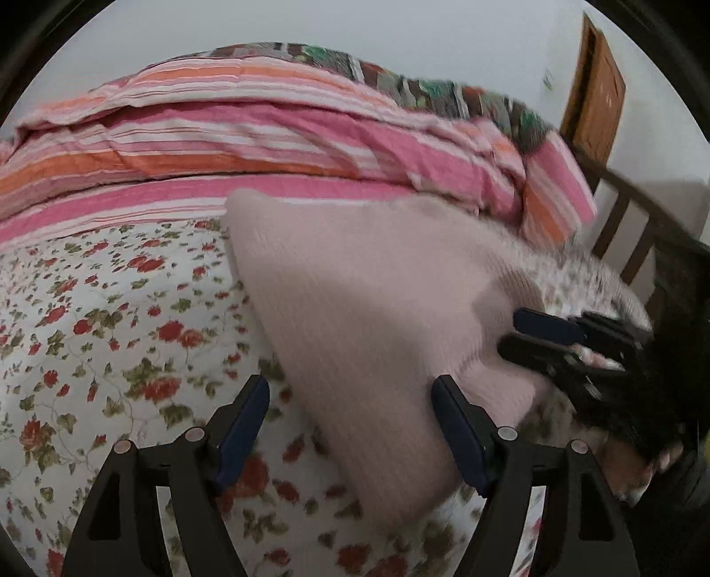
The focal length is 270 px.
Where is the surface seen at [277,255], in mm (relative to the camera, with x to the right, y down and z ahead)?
(-47, -34, 170)

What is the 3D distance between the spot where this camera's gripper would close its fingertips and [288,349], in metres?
0.03

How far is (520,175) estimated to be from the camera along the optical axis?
0.49m

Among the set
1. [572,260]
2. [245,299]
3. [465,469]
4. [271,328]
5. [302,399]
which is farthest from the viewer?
[572,260]

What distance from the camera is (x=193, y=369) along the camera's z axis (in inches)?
5.05

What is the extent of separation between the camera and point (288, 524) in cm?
8.2

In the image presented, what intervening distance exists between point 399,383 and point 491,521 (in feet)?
0.24

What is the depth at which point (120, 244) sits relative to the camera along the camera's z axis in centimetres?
20.7

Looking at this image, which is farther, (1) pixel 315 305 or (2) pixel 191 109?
(2) pixel 191 109

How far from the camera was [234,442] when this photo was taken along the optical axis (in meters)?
0.07

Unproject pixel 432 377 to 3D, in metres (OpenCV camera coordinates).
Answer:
(0.037, 0.031, 0.117)

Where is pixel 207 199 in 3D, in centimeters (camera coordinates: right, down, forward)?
(-17.9, -13.7, 29.0)

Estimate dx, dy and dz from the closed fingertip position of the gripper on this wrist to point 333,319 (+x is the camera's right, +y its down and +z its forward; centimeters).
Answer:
(-0.8, -3.0, 0.2)

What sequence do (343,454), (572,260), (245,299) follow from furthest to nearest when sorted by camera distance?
(572,260), (245,299), (343,454)

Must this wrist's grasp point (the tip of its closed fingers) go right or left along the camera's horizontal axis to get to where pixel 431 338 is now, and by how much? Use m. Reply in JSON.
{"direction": "right", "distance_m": 0.041}

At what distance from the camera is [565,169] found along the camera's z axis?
0.41 meters

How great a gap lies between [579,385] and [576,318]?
0.09 meters

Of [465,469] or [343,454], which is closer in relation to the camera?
[465,469]

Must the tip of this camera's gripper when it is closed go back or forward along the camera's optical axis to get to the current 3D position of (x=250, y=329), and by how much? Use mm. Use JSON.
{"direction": "forward", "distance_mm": 34}

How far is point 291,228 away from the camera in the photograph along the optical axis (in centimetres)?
19.3

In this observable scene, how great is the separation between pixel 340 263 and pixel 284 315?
4.9 centimetres

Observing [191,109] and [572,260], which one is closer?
[191,109]

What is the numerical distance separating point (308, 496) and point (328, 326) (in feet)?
0.26

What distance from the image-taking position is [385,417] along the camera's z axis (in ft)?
0.33

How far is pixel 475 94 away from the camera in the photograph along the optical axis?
458mm

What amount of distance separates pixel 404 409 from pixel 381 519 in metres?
0.05

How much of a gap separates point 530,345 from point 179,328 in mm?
218
